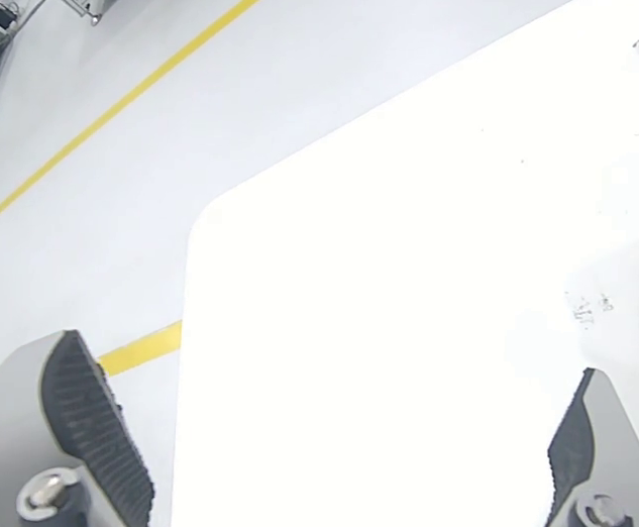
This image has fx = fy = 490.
depth of the surface at x=505, y=26
1) 52 inches
2) 27 inches
Answer: 1
What is the distance between the camera and the surface at x=545, y=307?
1) 8 inches
2) 13 inches
Answer: 2
Checking: how far is the surface at x=545, y=307 from the surface at x=270, y=273?
1) 17 inches
2) 27 inches
3) 42 inches
4) 11 inches
Answer: 4
